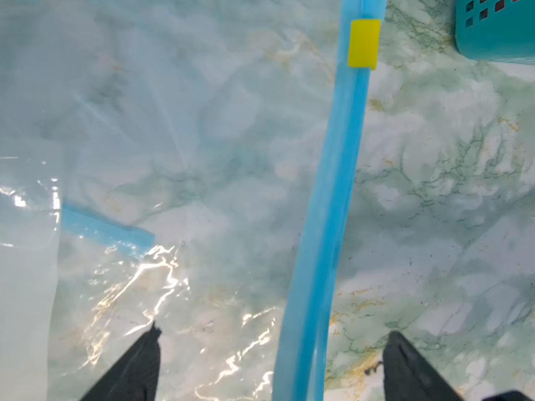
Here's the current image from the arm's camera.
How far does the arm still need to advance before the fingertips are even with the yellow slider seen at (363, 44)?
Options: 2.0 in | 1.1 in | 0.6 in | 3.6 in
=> 2.0 in
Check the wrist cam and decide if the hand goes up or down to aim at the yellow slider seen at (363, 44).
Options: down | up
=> up
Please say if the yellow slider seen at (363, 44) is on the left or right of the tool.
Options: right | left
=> right
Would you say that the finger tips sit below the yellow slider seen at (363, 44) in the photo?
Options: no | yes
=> yes
